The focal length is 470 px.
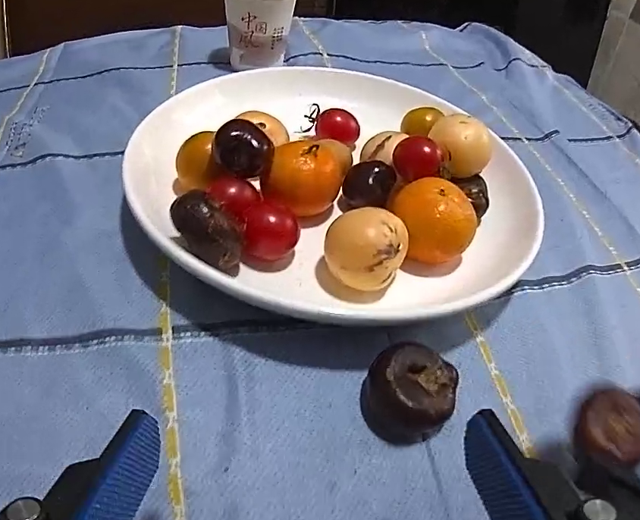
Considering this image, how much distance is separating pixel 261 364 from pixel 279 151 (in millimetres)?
116

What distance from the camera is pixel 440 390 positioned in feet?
0.61

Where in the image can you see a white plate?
[500, 176]

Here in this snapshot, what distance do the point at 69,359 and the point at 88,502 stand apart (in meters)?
0.14

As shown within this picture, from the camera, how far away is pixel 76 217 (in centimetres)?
25.9

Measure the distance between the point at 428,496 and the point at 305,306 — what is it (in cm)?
9.4

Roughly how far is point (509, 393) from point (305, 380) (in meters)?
0.10

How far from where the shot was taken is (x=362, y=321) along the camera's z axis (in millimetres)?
188

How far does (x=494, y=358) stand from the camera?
22.3 centimetres

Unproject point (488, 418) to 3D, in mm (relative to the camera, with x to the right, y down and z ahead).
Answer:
(42, 38, 104)

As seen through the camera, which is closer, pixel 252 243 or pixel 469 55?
pixel 252 243

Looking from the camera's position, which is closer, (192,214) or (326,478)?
(326,478)

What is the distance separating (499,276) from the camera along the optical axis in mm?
223

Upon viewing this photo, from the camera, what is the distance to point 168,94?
384 mm

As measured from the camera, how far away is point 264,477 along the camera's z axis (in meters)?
0.17

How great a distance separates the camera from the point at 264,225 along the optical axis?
0.23m

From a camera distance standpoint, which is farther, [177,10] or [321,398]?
[177,10]

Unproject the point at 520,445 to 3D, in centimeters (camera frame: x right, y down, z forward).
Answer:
(9.4, 8.4, 19.0)

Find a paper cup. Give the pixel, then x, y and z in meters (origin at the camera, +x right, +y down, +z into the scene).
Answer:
(259, 25), at (-0.054, -0.216, 0.387)
